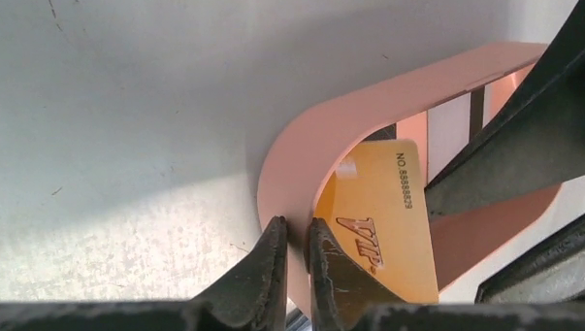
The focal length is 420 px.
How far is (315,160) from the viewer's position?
0.139m

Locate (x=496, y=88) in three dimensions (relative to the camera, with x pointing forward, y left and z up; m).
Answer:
(0.243, -0.121, 0.045)

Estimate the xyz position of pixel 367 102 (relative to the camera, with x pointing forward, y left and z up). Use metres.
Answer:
(0.157, -0.028, 0.024)

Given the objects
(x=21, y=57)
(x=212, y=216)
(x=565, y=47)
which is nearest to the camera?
(x=21, y=57)

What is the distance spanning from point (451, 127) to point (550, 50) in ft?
0.309

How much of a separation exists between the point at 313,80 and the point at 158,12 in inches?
2.64

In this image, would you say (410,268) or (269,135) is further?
(269,135)

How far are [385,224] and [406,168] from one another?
24 mm

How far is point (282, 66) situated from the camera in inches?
6.44

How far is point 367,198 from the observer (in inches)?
6.05

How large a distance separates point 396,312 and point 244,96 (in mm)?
134

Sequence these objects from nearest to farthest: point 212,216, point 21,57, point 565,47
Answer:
point 21,57 < point 565,47 < point 212,216

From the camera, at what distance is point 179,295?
16.7 centimetres

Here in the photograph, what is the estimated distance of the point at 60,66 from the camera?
0.121 meters

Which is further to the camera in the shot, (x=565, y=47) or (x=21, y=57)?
(x=565, y=47)

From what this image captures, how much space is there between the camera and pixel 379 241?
0.148 metres

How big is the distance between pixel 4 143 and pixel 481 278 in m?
0.331

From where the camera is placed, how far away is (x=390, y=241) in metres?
0.147

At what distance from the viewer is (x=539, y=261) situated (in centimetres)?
11.1

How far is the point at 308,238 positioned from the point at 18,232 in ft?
0.288

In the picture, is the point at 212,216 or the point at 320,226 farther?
the point at 212,216

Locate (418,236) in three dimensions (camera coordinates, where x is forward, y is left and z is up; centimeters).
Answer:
(14.7, -4.5, -2.5)

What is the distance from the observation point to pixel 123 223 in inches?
5.73
